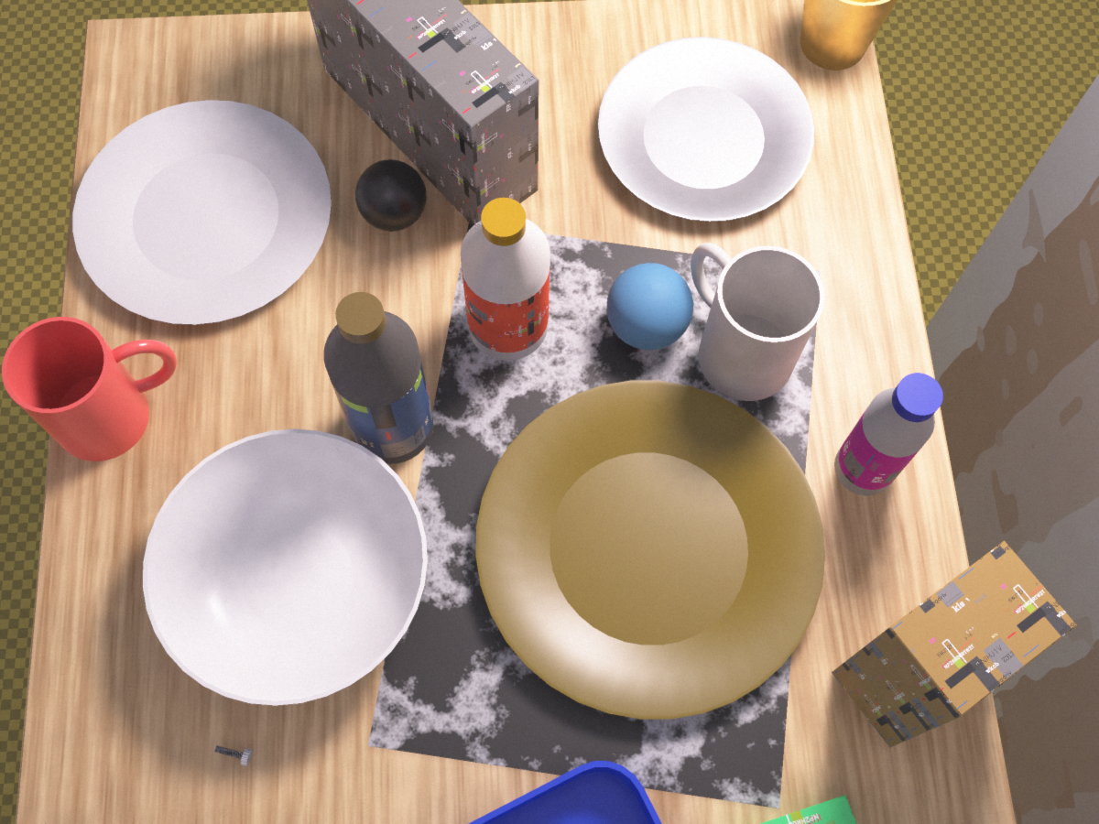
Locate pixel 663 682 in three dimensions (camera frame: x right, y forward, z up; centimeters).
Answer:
(8.0, 89.3, -19.0)

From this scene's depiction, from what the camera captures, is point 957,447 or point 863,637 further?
point 957,447

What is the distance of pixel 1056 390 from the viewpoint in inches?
56.17

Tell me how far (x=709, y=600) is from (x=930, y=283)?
1.172 m

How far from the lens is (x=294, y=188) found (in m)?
1.037

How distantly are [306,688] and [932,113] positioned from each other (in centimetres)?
157.4

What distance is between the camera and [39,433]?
1.839 metres

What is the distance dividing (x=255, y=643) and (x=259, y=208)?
1.172ft

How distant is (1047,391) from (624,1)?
0.691 meters

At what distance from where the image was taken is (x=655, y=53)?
3.542ft

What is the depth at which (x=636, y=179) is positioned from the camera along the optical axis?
3.404 ft

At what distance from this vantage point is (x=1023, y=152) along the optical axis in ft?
6.666

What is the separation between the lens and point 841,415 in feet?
3.219

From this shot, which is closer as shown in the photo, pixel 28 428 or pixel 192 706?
pixel 192 706

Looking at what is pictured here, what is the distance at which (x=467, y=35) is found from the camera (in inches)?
36.21

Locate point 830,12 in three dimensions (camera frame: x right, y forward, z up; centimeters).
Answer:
(22.6, 102.2, 32.2)

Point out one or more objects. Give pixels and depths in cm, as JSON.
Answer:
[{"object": "mug", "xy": [69, 373], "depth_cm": 96.1}, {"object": "plate", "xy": [650, 549], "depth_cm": 93.6}]

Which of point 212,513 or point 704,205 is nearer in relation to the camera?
point 212,513
